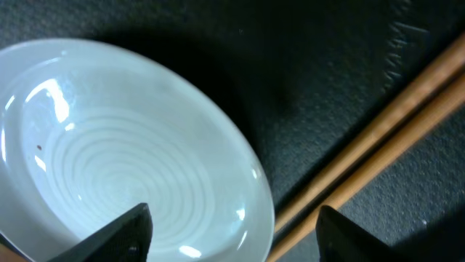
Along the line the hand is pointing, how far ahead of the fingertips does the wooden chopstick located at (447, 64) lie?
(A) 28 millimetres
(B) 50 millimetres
(A)
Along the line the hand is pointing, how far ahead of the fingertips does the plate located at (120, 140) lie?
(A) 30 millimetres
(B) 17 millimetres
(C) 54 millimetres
(C)
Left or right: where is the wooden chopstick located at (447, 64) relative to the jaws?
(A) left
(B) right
(B)
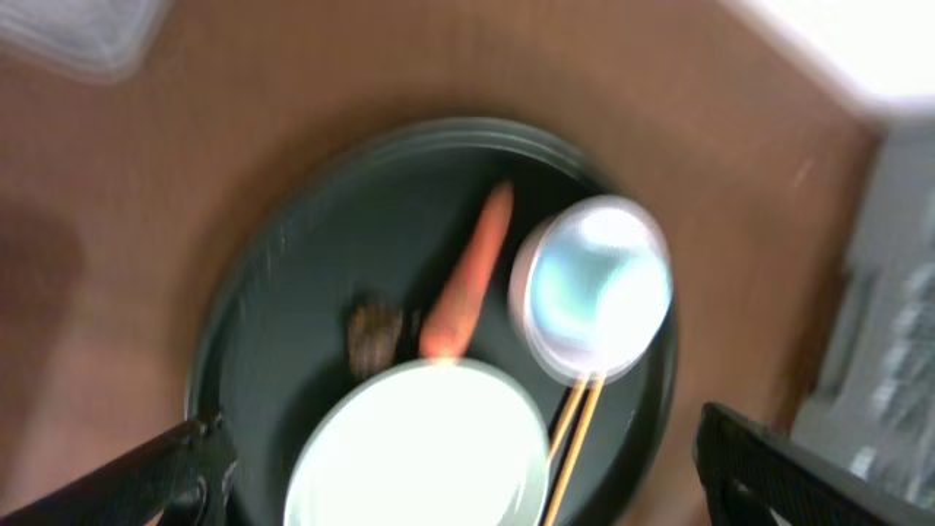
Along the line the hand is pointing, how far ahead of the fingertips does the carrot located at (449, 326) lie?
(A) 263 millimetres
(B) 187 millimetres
(B)
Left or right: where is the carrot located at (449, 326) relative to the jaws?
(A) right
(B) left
(B)
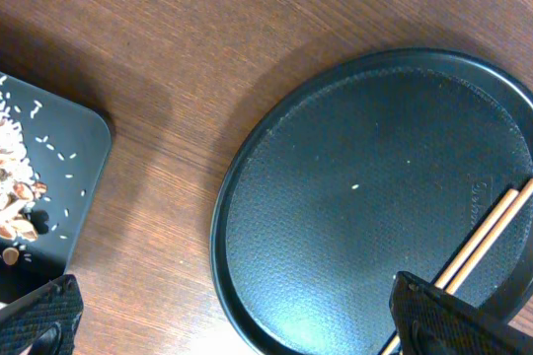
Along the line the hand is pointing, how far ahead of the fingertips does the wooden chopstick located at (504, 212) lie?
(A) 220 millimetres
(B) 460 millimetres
(A)
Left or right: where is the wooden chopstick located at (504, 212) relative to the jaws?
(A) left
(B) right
(B)
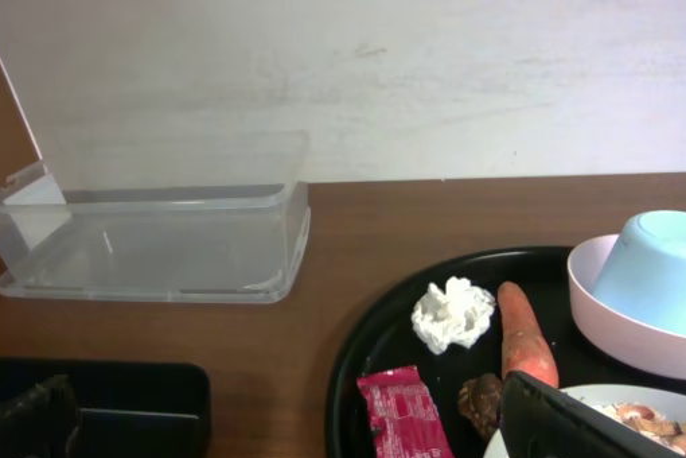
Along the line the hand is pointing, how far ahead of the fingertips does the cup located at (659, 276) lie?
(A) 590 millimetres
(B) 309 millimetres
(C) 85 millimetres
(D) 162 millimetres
(D)
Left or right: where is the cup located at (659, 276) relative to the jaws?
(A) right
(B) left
(A)
